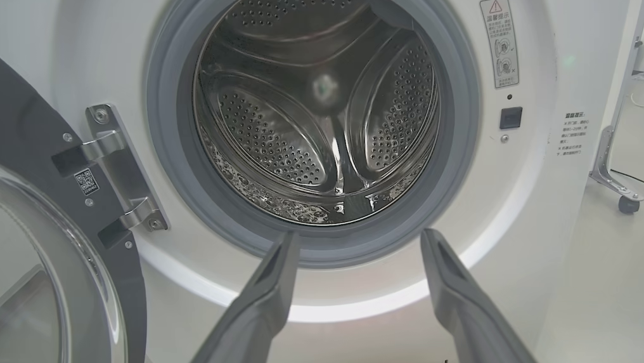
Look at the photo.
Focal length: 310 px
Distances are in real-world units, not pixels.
Between point (52, 31) and point (643, 223), the distance is 50.3 inches.
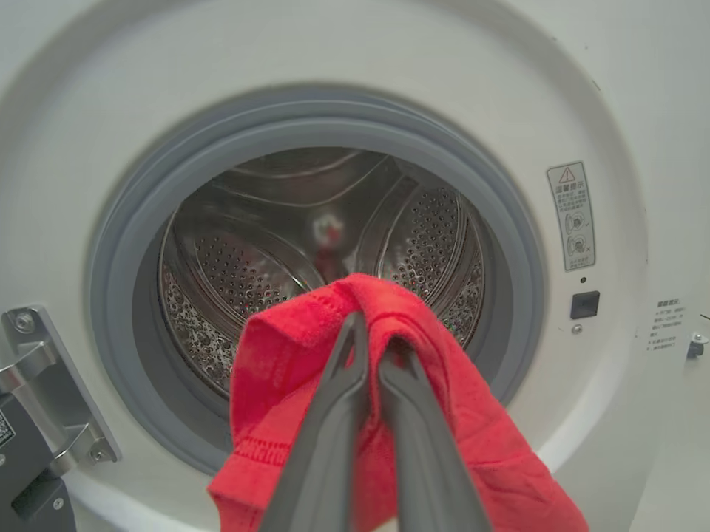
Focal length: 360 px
Between point (170, 406) and point (30, 83), the distance is 8.7 inches.
